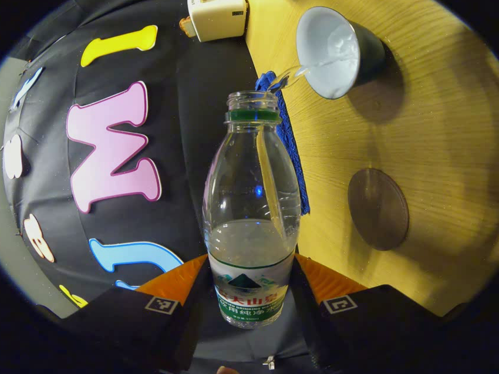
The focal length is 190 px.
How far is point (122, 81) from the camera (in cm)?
38.0
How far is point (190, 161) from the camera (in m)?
0.416
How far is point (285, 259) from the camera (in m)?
0.101
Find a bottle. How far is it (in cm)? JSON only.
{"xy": [252, 192], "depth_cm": 9.4}
